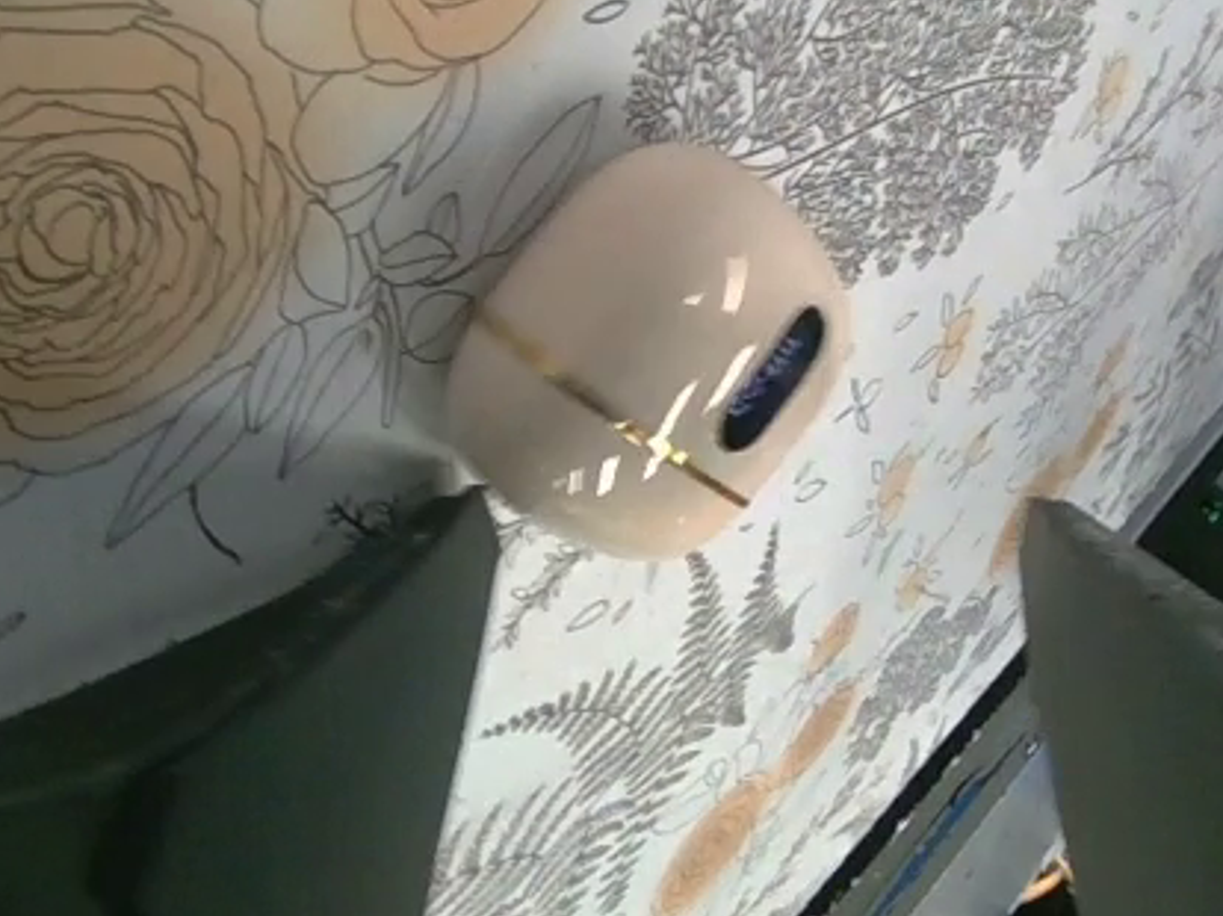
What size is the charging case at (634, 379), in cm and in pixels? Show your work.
Real span ≈ 4.3 cm
Edges: (530, 516), (773, 196)
Span in pixels = √((773 − 530)² + (516 − 196)²) = 402 px
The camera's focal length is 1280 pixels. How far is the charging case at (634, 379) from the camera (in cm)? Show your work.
Depth = focal length × real span ÷ span in pixels = 1280 × 4.3 ÷ 402 = 13.7 cm
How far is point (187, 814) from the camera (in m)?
0.074
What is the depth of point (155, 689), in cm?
8.7
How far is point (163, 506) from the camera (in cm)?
11.4
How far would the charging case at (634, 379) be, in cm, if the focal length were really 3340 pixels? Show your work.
Depth = focal length × real span ÷ span in pixels = 3340 × 4.3 ÷ 402 = 35.7 cm
